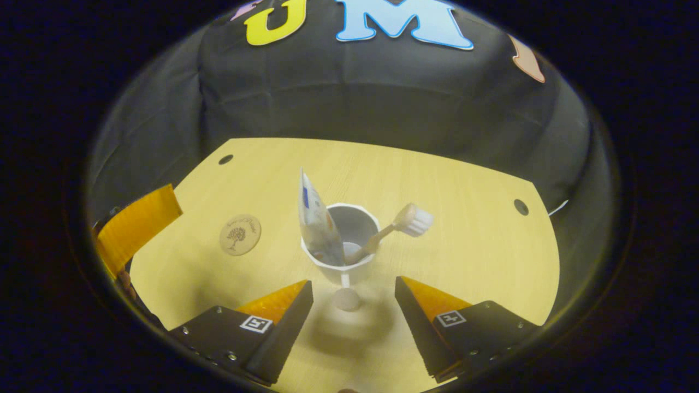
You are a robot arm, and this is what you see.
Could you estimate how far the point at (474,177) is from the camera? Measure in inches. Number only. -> 13.7
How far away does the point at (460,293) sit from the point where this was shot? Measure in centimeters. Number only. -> 18.1
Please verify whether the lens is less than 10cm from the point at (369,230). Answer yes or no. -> no
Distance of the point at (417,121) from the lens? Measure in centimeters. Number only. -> 40.2
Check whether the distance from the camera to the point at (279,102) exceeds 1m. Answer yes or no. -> no
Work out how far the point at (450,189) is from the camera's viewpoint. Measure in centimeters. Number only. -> 32.3
